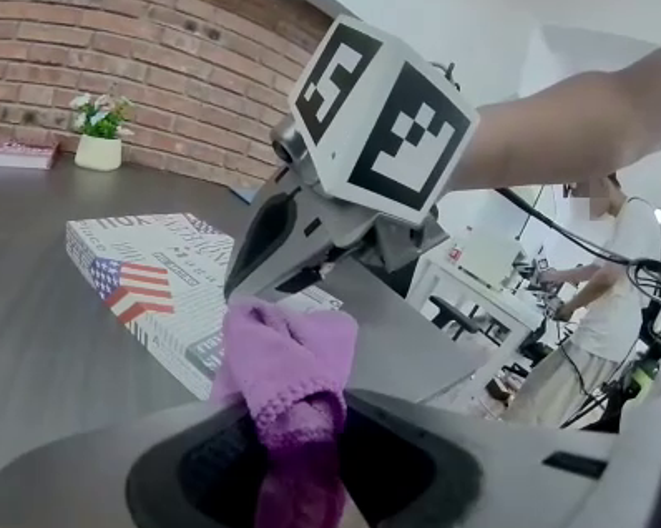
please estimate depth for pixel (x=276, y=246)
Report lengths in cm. The camera is 16.2 cm from pixel (x=276, y=246).
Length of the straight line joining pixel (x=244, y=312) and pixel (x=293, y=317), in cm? Roughly 2.4 cm in a straight line.
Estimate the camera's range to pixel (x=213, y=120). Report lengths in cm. 66.0 cm.
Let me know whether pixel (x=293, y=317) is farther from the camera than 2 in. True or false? true
